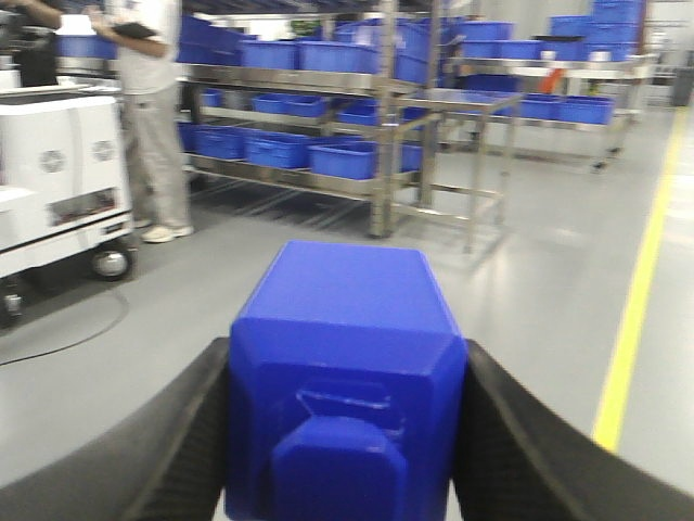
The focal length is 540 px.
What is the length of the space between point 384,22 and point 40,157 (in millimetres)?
1659

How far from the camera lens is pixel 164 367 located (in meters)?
1.911

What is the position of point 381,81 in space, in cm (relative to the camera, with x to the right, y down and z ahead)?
(16.9, -82.5, 274.8)

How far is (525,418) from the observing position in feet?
0.285

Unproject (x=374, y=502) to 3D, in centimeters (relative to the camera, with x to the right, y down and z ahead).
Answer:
(0.4, 4.3, 9.0)

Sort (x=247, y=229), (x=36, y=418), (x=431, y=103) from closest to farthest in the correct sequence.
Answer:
(x=36, y=418)
(x=431, y=103)
(x=247, y=229)

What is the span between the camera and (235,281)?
2.580 m

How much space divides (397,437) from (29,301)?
8.832 feet

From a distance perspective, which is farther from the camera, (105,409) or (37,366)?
(37,366)

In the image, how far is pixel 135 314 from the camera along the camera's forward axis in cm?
228.0

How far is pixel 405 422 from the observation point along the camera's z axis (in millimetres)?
98

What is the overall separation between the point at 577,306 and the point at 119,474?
98.65 inches

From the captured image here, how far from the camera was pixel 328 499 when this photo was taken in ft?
0.300

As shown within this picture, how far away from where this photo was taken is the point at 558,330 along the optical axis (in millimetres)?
2156

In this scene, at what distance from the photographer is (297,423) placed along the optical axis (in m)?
0.100

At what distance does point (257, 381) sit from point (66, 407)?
188.5cm

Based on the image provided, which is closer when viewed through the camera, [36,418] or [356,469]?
[356,469]

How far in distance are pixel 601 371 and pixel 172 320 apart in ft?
5.388

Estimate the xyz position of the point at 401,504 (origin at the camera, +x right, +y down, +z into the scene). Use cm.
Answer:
(0.9, 4.4, 9.2)

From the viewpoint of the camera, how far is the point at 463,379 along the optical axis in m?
0.106

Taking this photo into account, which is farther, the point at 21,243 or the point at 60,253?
the point at 60,253

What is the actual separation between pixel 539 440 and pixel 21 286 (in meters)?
2.801

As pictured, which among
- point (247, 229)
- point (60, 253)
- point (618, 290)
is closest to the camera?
point (60, 253)
